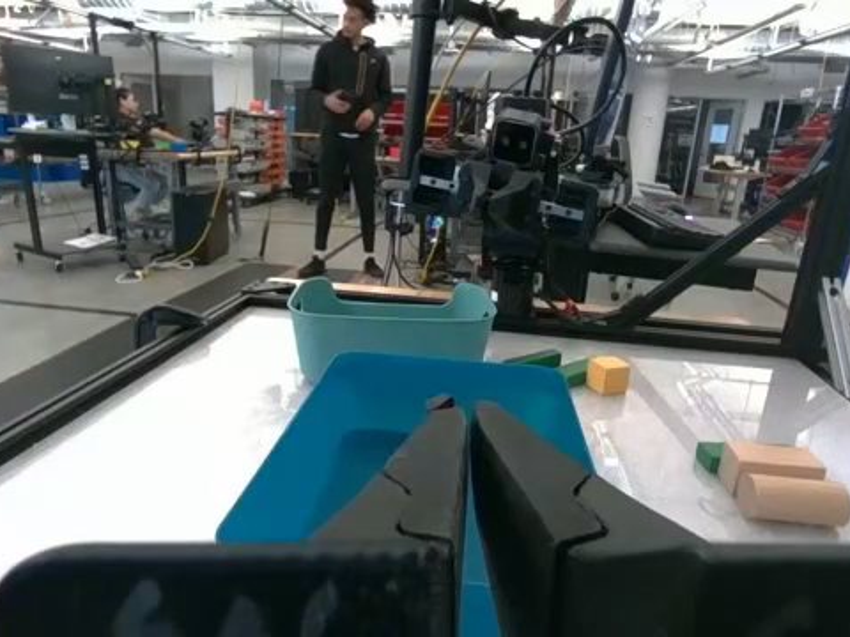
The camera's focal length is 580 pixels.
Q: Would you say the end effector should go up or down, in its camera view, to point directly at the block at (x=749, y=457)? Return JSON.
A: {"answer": "down"}
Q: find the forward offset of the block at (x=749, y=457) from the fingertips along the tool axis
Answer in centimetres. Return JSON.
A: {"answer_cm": 27.6}
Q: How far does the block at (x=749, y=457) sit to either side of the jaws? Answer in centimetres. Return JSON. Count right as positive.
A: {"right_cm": 24.1}
